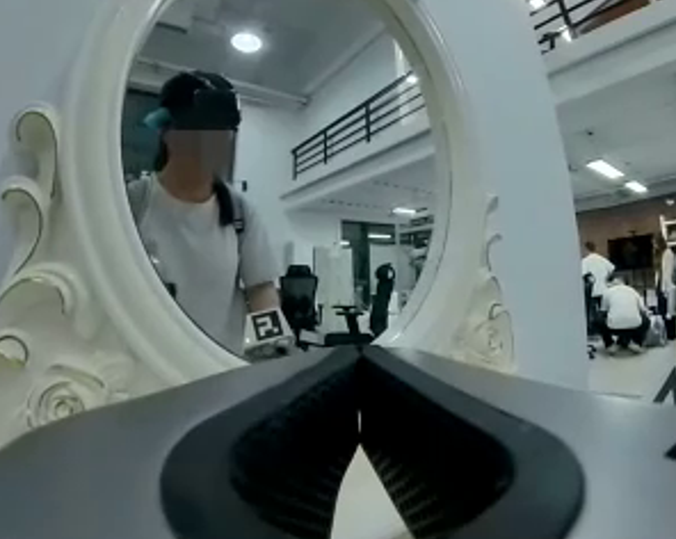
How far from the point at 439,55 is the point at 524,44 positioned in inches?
25.53

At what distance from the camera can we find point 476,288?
495mm

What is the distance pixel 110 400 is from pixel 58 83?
0.854 feet

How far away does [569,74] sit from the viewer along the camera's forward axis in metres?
2.21

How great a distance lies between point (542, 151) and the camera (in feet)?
2.57

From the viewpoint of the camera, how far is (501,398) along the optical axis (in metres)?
0.08

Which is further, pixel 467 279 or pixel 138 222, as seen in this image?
pixel 467 279

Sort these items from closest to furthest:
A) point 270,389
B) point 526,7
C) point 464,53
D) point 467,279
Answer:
point 270,389 < point 467,279 < point 464,53 < point 526,7

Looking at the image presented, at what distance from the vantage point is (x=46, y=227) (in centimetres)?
22.3

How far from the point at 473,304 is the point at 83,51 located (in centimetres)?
55.6

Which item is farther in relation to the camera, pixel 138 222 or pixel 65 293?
pixel 138 222

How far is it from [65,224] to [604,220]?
7145mm

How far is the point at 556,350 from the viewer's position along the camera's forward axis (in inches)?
29.40

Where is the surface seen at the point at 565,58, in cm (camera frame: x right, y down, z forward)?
(192.7, -166.0, 215.4)

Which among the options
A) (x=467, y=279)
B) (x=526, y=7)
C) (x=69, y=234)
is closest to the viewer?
(x=69, y=234)

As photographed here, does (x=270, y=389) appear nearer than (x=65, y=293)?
Yes

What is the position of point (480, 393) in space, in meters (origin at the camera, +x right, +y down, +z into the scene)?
(0.033, 0.031, 0.081)

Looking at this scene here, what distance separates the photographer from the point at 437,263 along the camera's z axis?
1.588 feet

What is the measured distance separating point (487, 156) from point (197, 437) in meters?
0.64

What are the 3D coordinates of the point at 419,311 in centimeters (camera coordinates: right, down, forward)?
(10.5, 5.7, 45.4)

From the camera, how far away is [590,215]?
5.36 m

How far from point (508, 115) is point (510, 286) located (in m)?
0.38

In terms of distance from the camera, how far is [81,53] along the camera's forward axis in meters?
0.22
